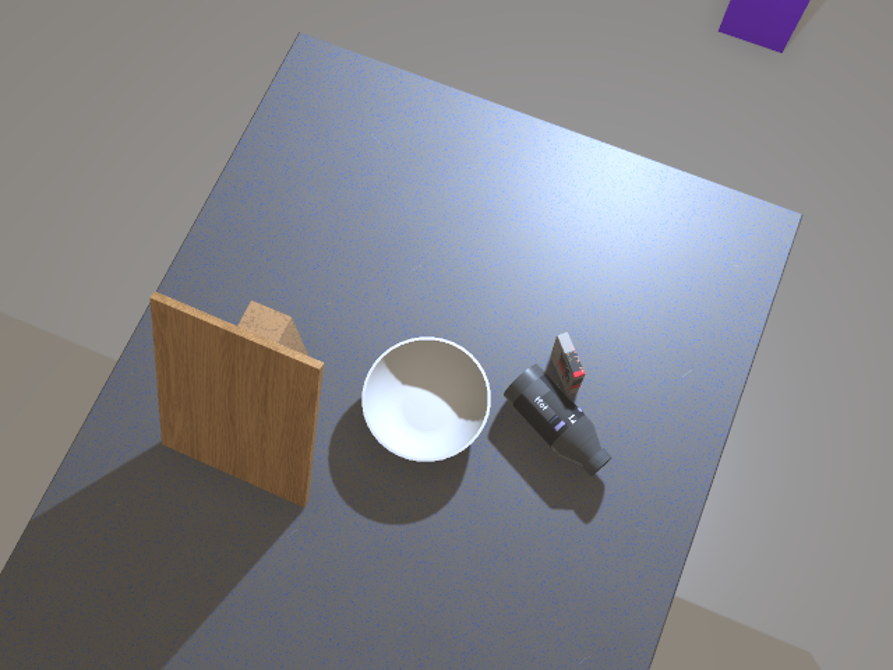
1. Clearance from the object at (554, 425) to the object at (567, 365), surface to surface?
roughly 0.7cm
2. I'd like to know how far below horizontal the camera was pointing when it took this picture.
roughly 71 deg
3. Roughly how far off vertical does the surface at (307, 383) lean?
roughly 25 deg
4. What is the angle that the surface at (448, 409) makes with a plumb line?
roughly 89 deg
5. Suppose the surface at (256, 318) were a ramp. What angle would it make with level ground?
roughly 0 deg
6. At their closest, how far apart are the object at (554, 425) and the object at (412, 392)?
roughly 1.8cm
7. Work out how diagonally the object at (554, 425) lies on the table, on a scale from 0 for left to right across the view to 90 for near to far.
roughly 49 deg
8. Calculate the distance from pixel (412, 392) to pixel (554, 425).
roughly 16.3cm
